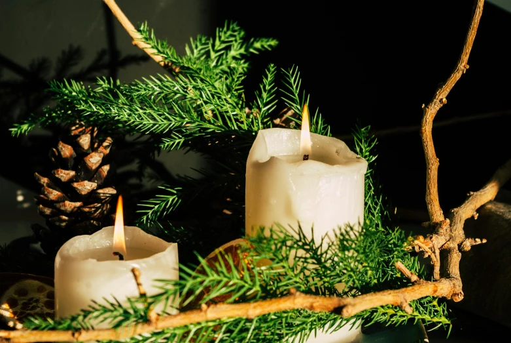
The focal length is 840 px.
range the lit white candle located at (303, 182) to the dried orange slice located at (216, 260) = 0.079 m
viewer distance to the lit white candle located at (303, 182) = 0.471 m
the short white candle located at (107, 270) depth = 0.438 m
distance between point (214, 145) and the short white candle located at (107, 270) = 0.211 m
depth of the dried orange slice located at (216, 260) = 0.508 m
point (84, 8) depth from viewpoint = 0.757 m
